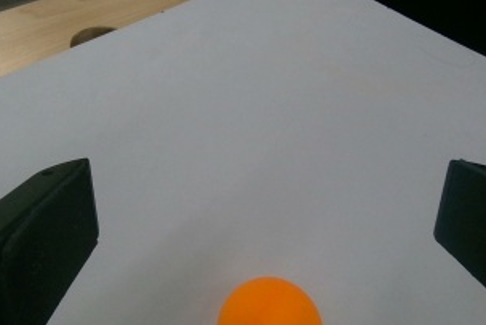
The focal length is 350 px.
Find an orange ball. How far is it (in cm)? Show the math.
Location: (269, 322)
Edges: (219, 317), (320, 317)
Apparent span = 320 − 219 = 101 px
Real span ≈ 3.7 cm
Distance from the camera = focal length × real span / apparent span = 350 × 3.7 / 101 = 12.8 cm
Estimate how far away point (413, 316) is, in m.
0.165
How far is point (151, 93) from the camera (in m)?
0.230
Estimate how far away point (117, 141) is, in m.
0.202
